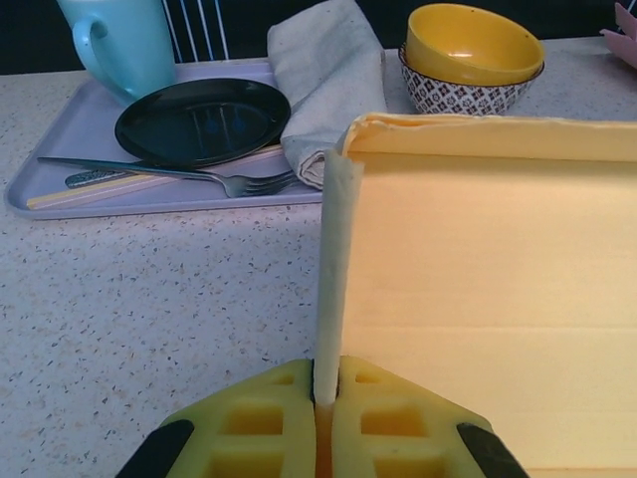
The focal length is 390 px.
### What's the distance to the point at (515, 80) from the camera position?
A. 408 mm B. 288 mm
B

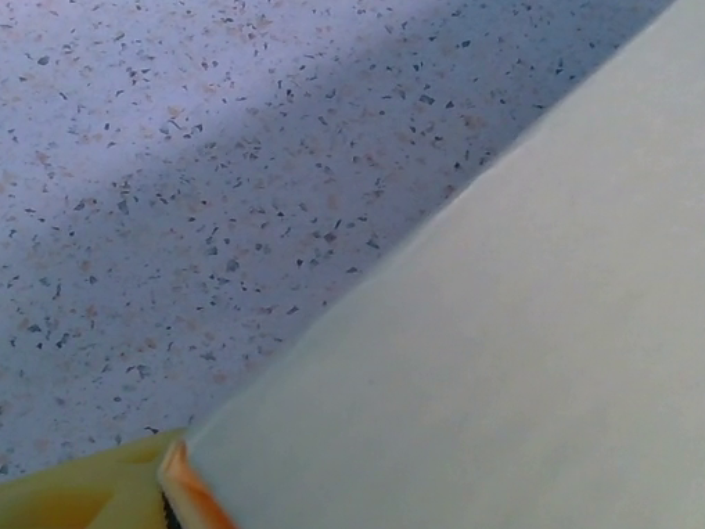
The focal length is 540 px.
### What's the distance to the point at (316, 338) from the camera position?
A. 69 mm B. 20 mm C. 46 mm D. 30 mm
A

